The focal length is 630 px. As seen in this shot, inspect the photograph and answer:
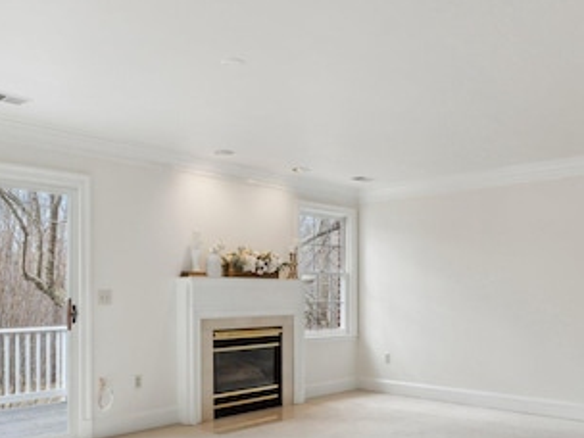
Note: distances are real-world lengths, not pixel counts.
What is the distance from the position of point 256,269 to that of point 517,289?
2.71 m

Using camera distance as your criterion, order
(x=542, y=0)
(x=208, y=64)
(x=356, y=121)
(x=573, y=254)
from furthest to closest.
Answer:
(x=573, y=254)
(x=356, y=121)
(x=208, y=64)
(x=542, y=0)

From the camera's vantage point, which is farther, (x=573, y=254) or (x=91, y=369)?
(x=573, y=254)

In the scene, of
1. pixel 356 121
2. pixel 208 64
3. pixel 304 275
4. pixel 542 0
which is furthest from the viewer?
pixel 304 275

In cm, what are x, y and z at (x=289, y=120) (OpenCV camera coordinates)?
(-2, -73, 485)

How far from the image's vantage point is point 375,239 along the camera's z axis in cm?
775

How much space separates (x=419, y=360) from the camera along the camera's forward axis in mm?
7153

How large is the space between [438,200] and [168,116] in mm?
3606

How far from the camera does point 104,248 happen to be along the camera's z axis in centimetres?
538

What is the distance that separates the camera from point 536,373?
20.4ft

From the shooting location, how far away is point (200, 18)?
3118 millimetres

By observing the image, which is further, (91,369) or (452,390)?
(452,390)

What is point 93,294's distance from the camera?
17.1 ft

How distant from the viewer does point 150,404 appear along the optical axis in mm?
5561

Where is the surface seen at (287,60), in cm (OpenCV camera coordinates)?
(-3, -88, 366)

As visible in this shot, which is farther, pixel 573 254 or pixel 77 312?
pixel 573 254

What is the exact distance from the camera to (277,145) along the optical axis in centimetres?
566

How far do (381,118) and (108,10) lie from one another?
2.36 metres

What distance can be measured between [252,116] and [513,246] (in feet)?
10.9

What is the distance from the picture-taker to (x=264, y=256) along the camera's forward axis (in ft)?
21.6

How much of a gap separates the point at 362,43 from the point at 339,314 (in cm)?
485

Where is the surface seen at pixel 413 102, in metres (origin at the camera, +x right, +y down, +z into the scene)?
(0.84, -0.78, 4.45)

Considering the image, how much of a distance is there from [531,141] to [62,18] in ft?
13.0
